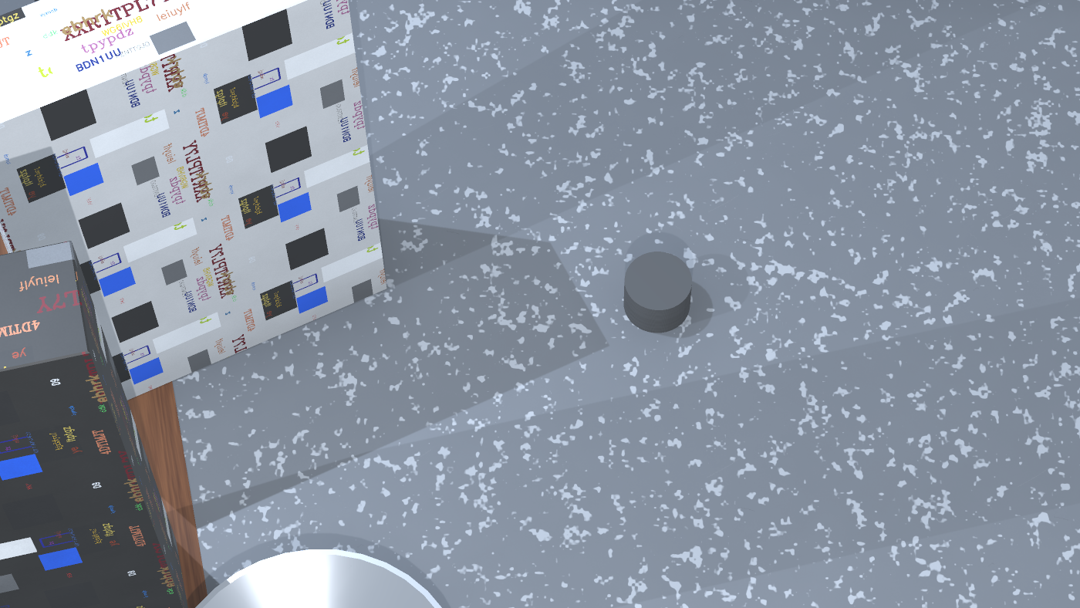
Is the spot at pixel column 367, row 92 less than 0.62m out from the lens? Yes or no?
No.
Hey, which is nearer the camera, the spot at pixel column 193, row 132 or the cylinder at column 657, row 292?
The spot at pixel column 193, row 132.
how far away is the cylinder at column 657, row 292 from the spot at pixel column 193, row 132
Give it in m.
0.30m.
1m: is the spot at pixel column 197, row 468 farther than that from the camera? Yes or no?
Yes.
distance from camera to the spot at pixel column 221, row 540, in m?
1.31m.
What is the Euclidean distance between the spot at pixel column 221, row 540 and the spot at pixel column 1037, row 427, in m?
0.44m.
